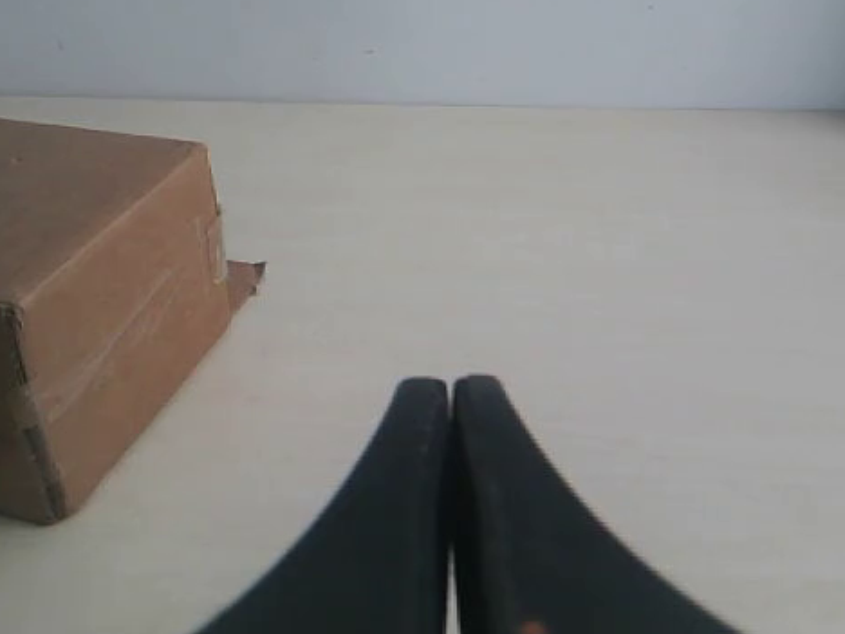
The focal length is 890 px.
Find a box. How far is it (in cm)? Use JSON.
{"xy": [51, 284], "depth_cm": 31.4}
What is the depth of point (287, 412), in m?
0.401
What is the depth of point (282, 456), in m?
0.378
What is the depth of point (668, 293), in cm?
47.4
